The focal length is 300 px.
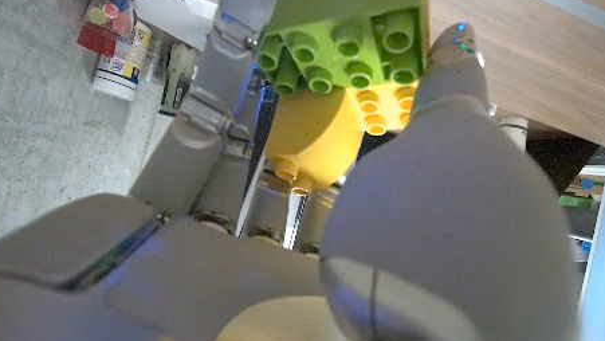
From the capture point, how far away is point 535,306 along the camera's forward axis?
0.050 m

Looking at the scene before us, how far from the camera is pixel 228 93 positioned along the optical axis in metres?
0.103

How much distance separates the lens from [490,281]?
0.166 ft

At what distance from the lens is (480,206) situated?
2.19 inches

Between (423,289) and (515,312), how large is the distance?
15 millimetres

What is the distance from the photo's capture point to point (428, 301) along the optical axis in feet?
0.169

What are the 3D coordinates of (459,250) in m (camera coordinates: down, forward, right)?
(0.014, 0.053, 0.029)

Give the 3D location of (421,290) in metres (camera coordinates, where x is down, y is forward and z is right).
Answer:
(0.020, 0.052, 0.021)

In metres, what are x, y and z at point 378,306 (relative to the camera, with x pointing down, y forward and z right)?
(0.023, 0.054, 0.014)

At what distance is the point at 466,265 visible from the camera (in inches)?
2.05

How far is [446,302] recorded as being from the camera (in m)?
0.051

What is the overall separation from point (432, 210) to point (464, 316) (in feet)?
0.058

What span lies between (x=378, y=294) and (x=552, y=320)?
0.030 meters

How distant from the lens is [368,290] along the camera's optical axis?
5.5 centimetres

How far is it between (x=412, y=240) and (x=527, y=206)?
0.92 inches

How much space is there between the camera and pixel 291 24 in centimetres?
11.4
